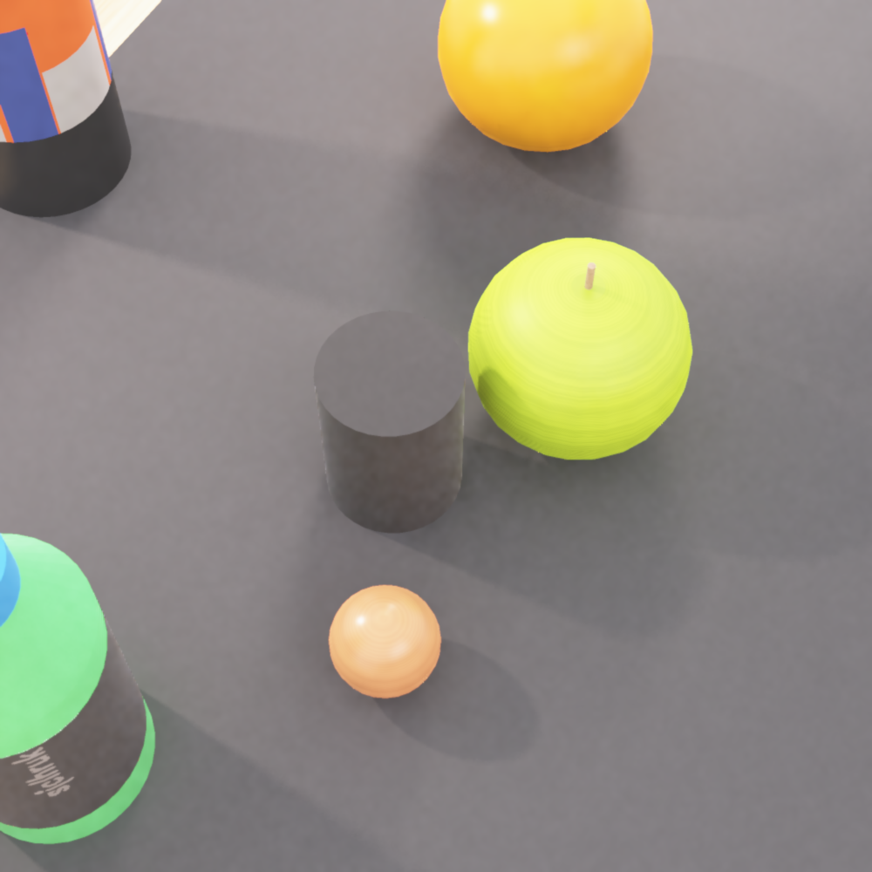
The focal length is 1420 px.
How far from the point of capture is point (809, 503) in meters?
0.47

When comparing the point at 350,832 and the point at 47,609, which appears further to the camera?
the point at 350,832

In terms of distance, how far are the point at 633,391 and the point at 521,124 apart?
0.13 m

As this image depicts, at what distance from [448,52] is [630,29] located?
6.5cm

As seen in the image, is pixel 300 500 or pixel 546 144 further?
pixel 546 144

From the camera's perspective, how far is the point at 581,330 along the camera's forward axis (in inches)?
16.64

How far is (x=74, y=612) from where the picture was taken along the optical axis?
0.34 meters

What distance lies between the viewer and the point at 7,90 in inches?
18.64

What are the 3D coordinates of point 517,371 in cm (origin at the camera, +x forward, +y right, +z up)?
(43.0, 2.5, 2.0)

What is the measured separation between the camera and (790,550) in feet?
1.50

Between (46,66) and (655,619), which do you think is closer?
(655,619)

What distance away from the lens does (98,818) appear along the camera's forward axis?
1.318 feet

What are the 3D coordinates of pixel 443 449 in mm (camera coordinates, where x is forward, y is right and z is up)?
(427, 2, -4)

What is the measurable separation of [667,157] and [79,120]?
8.64 inches

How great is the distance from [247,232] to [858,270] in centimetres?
22.5

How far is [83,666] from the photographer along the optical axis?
1.125 ft

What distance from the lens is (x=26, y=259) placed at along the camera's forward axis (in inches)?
20.39

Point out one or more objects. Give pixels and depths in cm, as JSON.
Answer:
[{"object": "ball", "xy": [384, 641], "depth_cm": 40.5}]
